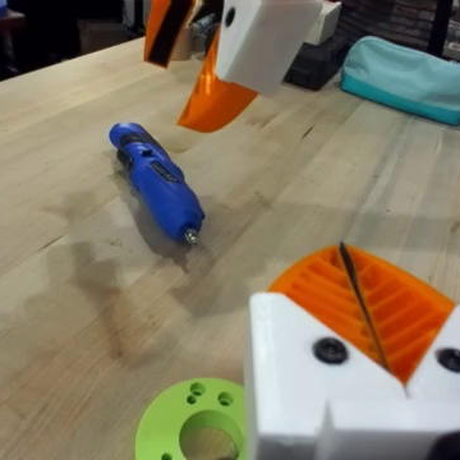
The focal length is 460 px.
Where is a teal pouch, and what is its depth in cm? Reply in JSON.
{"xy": [413, 77], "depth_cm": 77.9}
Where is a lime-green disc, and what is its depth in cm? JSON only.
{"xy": [188, 422], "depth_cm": 29.3}
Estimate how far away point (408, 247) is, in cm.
49.3
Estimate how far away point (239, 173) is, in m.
0.568
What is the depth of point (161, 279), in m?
0.409
